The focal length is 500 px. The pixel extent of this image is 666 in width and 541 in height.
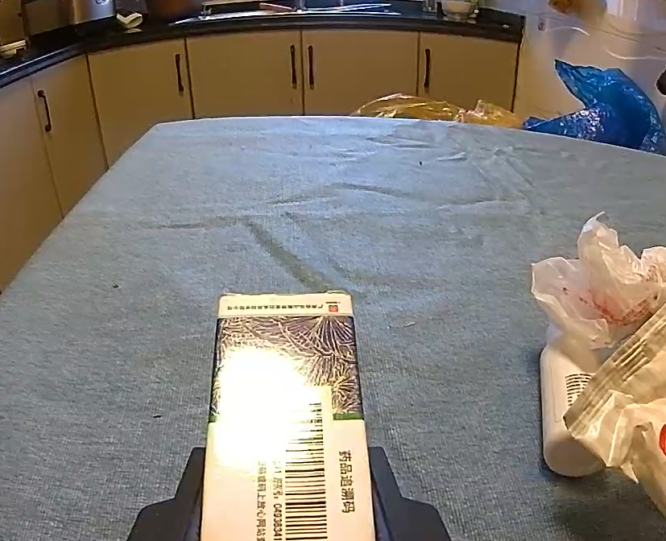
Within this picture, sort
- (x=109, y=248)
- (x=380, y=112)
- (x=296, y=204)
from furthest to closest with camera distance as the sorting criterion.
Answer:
(x=380, y=112) > (x=296, y=204) > (x=109, y=248)

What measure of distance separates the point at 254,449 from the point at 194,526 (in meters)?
0.021

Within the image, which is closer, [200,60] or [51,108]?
[51,108]

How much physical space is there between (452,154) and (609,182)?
16.8 cm

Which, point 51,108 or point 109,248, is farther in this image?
point 51,108

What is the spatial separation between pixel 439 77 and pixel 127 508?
158.1cm

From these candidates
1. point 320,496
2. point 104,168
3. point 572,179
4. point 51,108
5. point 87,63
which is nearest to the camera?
point 320,496

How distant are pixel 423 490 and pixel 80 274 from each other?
232mm

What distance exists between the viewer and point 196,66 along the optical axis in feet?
4.820

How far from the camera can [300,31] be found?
1.433m

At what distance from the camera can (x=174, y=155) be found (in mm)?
449

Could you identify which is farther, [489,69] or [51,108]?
[489,69]

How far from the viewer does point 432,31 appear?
1426 millimetres

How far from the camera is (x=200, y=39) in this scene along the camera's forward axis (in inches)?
56.18

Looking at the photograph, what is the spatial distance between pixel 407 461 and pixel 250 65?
1523mm

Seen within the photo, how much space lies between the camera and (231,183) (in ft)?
1.279

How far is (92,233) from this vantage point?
1.048 feet

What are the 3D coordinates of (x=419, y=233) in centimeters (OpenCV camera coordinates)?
(5.8, -2.6, 32.7)

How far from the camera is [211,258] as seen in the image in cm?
29.1

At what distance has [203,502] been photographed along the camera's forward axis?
88mm

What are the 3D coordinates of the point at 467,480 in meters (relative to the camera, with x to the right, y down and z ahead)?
(0.051, 0.076, 0.167)

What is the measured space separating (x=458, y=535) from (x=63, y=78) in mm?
1590

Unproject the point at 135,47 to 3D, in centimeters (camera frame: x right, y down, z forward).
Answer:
(-62.2, -75.5, 142.0)
